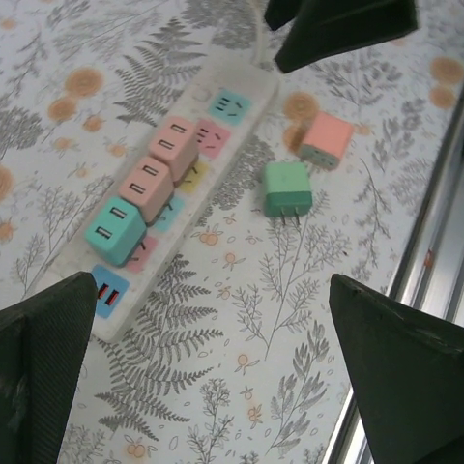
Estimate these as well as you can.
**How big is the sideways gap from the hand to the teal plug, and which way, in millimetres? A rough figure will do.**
Left by 68 millimetres.

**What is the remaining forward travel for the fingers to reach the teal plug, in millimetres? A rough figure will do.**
94 millimetres.

